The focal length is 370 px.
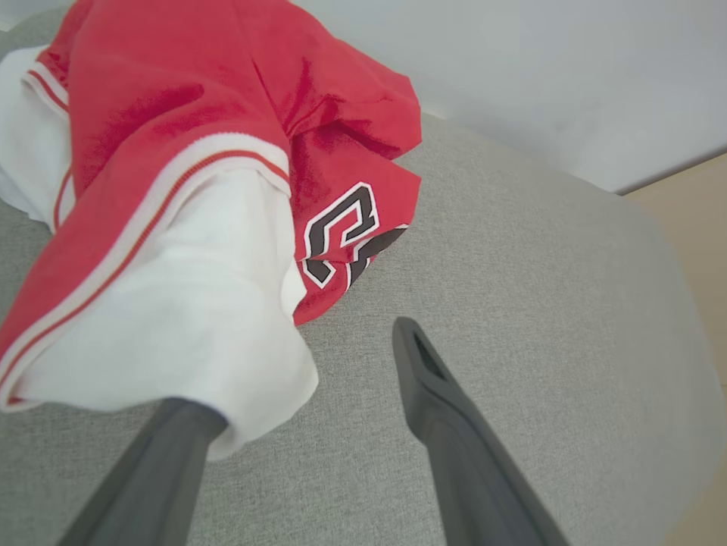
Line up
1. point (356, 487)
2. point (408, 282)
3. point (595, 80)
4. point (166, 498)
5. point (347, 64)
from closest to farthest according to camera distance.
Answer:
point (166, 498)
point (347, 64)
point (356, 487)
point (408, 282)
point (595, 80)

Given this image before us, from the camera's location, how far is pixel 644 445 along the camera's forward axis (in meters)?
0.32

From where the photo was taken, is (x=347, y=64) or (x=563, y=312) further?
(x=563, y=312)

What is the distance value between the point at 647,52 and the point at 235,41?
2.240 feet

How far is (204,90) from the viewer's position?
0.377 ft

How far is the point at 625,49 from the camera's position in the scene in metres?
0.57

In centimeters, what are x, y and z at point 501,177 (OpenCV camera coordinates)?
(11.9, -8.2, 34.1)

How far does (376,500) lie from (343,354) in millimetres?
76

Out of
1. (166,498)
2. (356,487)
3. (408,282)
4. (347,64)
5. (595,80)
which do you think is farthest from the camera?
(595,80)

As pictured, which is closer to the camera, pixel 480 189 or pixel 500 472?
pixel 500 472

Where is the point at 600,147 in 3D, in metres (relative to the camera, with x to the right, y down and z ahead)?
(0.460, -0.243, 0.776)

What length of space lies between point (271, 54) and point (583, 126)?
745 mm

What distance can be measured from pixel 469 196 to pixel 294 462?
22.7 cm

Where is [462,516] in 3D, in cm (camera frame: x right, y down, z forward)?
(1.8, 4.4, 6.4)

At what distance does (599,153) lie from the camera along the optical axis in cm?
79.4

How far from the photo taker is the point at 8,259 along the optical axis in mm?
159

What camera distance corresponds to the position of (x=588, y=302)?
348 millimetres

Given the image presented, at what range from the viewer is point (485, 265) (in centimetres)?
27.7

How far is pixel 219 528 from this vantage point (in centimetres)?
14.8

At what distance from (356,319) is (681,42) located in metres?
0.68

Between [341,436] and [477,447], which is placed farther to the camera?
[341,436]

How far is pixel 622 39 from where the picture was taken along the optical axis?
0.56 m

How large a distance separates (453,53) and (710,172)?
2.164 feet
